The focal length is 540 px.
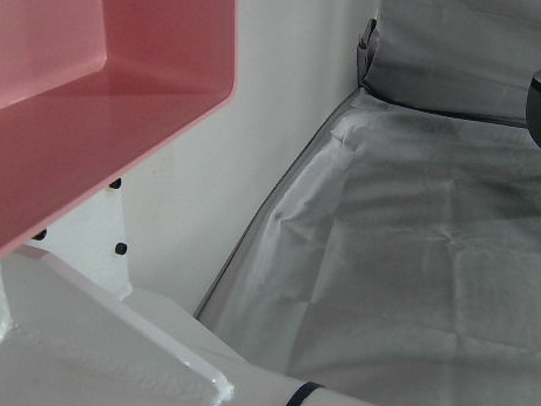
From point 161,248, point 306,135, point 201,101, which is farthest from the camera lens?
point 306,135

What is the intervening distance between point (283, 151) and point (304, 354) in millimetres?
335

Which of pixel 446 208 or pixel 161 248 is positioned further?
pixel 446 208

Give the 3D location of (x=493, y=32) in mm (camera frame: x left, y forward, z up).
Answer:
(-525, 1258, 402)

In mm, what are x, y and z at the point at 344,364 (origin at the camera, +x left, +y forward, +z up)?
(-84, 627, -184)

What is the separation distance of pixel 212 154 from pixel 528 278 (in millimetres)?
488

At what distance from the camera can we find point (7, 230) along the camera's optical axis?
21.4 centimetres

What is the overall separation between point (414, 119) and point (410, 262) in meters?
0.521

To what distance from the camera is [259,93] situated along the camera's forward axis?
0.697 meters

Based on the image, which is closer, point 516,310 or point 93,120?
point 93,120

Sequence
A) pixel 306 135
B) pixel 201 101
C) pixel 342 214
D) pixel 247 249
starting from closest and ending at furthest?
1. pixel 201 101
2. pixel 247 249
3. pixel 342 214
4. pixel 306 135

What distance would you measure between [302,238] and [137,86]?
47.2 cm

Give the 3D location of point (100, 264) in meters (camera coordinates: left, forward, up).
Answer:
(0.132, 0.422, -0.048)

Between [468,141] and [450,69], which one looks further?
[450,69]

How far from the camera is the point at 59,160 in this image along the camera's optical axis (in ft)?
0.876

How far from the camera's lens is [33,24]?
1.043 feet

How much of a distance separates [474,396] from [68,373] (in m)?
0.456

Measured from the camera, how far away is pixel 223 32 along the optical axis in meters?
0.349

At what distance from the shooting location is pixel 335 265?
2.499ft

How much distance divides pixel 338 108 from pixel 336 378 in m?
0.656

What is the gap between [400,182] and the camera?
97.2cm

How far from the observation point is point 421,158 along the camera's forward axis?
1.064 meters

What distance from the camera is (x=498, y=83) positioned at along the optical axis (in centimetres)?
129.2
